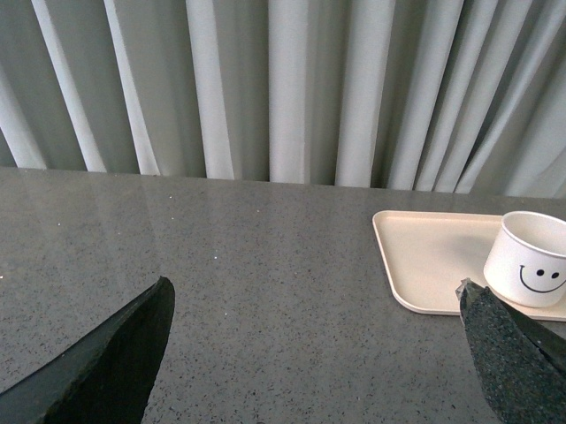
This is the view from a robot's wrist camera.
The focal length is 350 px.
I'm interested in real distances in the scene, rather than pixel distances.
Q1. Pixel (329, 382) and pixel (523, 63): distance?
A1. 55.5 cm

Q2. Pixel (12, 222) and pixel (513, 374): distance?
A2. 69.1 cm

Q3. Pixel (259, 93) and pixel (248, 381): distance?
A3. 48.4 cm

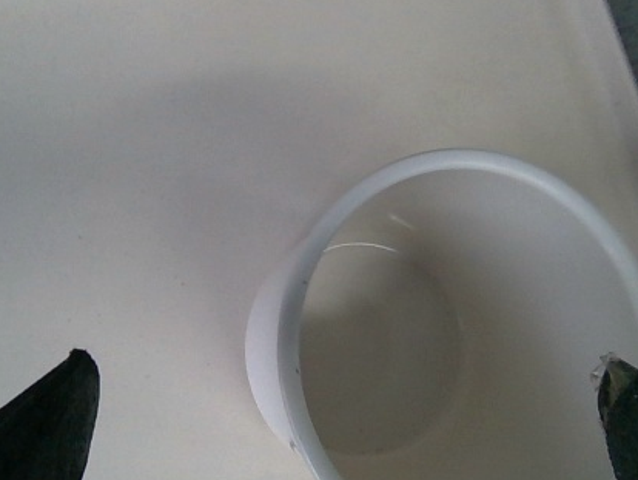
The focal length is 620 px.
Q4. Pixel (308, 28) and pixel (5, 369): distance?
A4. 16.7 cm

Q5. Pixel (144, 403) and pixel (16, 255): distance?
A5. 6.6 cm

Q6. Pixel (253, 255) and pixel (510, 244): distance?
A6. 9.0 cm

